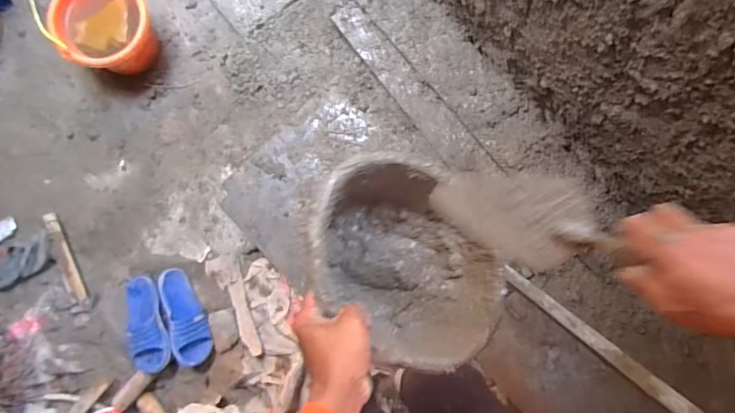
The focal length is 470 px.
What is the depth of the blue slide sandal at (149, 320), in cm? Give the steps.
Endpoints: (138, 276), (154, 374)
Real size: about 28.9 cm
Apparent size = sqrt((154 - 138)^2 + (374 - 276)^2) = 99 px
Depth = focal length * real size / apparent size = 470 * 28.9 / 99 = 137.2 cm
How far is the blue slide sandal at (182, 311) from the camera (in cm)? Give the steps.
Endpoints: (174, 267), (197, 366)
Real size: about 29.5 cm
Apparent size = sqrt((197 - 174)^2 + (366 - 267)^2) = 102 px
Depth = focal length * real size / apparent size = 470 * 29.5 / 102 = 135.9 cm
